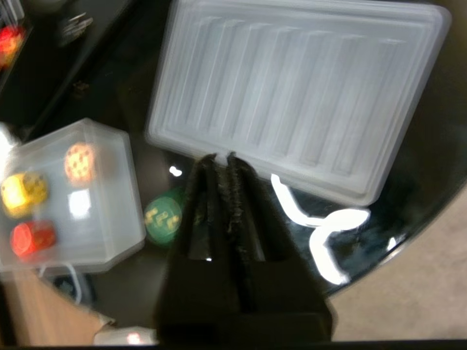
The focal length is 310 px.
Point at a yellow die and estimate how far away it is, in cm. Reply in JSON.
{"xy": [23, 187], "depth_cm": 51.6}
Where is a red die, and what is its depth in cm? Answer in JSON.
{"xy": [33, 237], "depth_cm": 51.2}
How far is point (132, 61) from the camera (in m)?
0.43
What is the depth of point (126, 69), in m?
0.44
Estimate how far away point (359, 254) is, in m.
0.31
